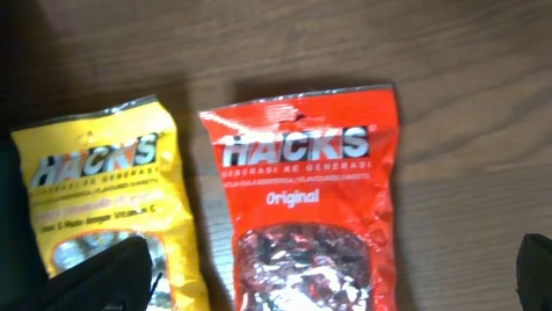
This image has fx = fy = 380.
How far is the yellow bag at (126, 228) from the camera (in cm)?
24.2
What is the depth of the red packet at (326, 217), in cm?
22.0
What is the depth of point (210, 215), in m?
0.248
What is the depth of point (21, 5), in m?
0.261
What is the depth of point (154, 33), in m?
0.249
